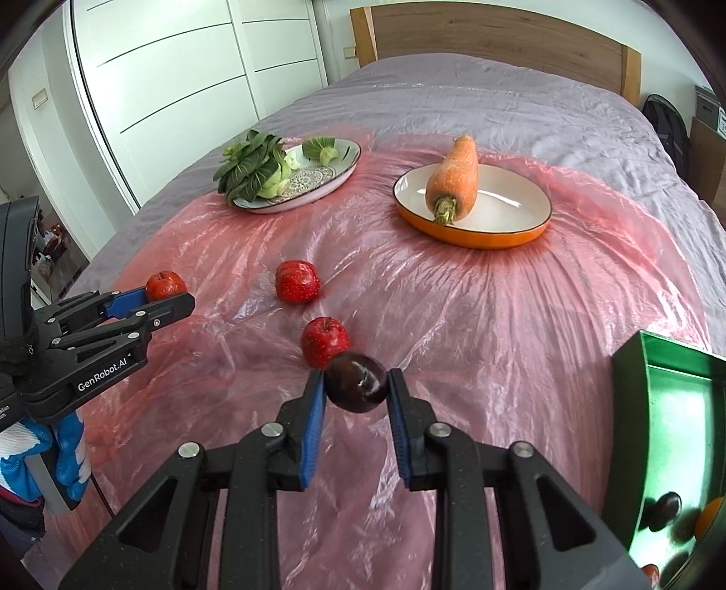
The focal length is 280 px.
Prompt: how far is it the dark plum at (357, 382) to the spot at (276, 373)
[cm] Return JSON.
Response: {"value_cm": 9.5}

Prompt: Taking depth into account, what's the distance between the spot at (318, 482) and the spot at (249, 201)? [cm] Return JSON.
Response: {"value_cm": 30.5}

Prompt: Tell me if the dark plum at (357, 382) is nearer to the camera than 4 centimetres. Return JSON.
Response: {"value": false}

